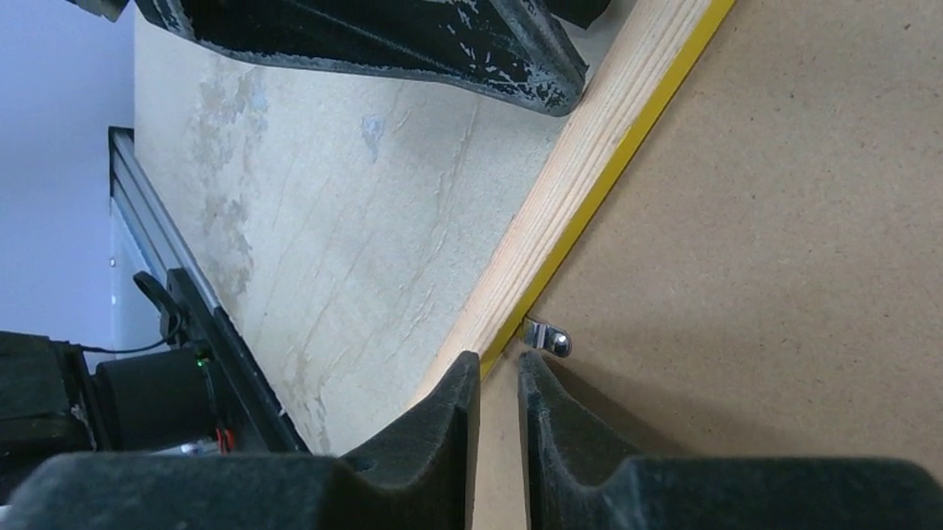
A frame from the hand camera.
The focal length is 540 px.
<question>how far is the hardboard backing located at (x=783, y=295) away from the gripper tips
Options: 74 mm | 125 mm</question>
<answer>74 mm</answer>
